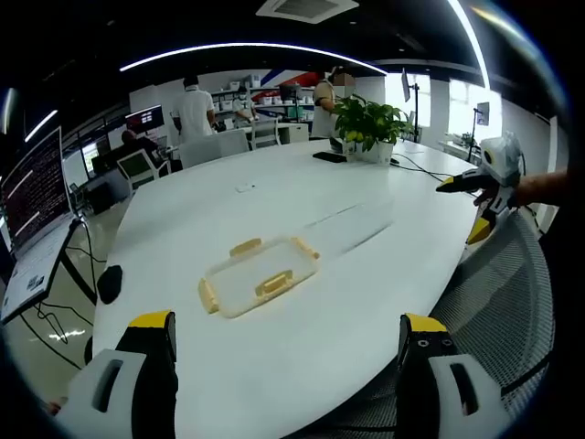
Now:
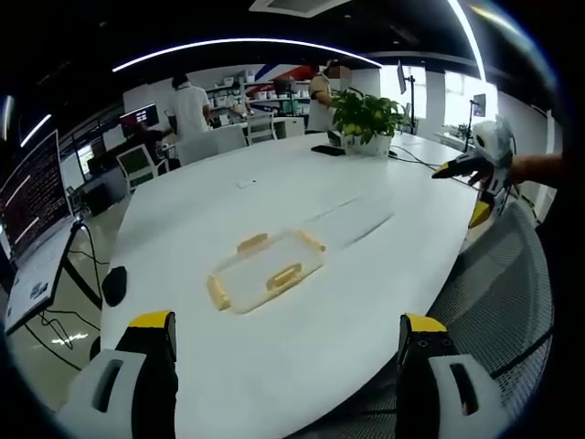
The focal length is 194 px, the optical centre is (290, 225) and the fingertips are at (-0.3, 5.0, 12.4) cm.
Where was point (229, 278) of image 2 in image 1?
[219, 282]
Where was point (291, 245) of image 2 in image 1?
[284, 251]
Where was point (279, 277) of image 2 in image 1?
[269, 283]
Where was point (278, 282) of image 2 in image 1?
[268, 288]
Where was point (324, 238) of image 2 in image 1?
[317, 245]
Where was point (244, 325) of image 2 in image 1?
[235, 328]
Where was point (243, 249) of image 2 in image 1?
[236, 253]
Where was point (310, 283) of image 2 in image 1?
[302, 289]
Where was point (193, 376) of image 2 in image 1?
[191, 376]
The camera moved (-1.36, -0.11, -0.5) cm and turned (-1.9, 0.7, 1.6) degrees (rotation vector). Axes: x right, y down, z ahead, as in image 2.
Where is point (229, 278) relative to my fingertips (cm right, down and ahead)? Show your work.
Same point in image 1: (219, 282)
Lens distortion: small
With the camera's turn undone = (219, 282) rotated by (1.9, -0.7, -1.6) degrees = (219, 277)
Parallax in x = 219 - 229 = -10 px
Pixels from centre = 219 - 290 = -71 px
Depth = (focal length * move right - pixels from centre * move ahead) / parallax = (194 * (-1.36) - (-71) * (-0.5)) / (-10) = (-263.84 - 35.5) / (-10) = -299.34 / (-10) = 29.9 cm
Right of the camera ≈ -10.0 cm
Down from the camera ≈ 8.6 cm
From the fingertips = (right, down, depth) - fingertips = (-10.0, 8.6, 29.9) - (-0.3, 5.0, 12.4) = (-9.7, 3.6, 17.5) cm
Between the fingers? no
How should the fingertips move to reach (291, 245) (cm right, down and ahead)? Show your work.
Same point in image 1: (284, 251)
Lens distortion: small
With the camera's turn undone = (284, 251) rotated by (1.9, -0.7, -1.6) degrees = (282, 245)
Parallax in x = 282 - 291 = -9 px, too small to triangulate
Depth by eye ≈ 35.9 cm
Right of the camera = (x - centre x) * depth / focal length = (291 - 290) * 35.9 / 194 = 0.2 cm
Down from the camera = (y - centre y) * depth / focal length = (245 - 225) * 35.9 / 194 = 3.7 cm
From the fingertips = (right, down, depth) - fingertips = (0.2, 3.7, 35.9) - (-0.3, 5.0, 12.4) = (0.5, -1.3, 23.5) cm
Between the fingers? no
